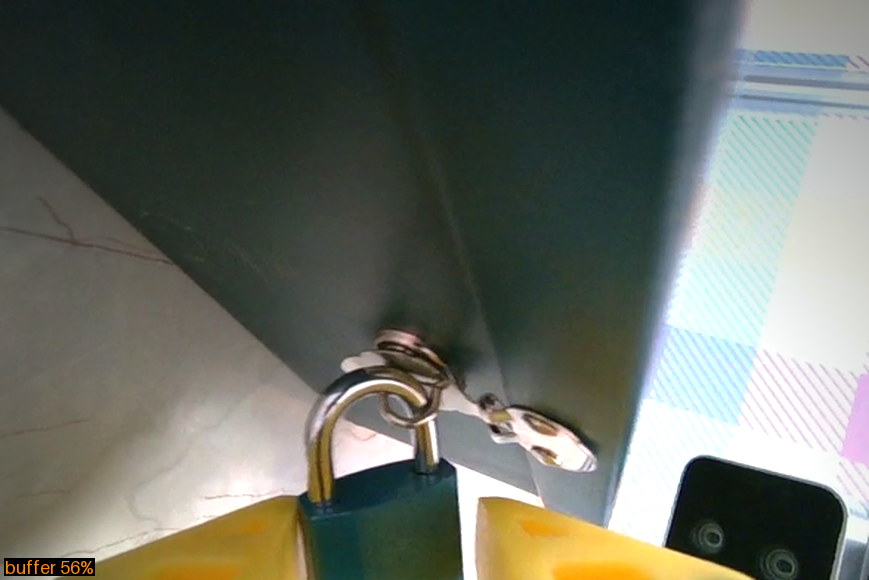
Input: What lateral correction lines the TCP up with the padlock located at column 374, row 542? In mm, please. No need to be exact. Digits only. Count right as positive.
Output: -3
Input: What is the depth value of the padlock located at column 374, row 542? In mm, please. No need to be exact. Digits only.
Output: 85
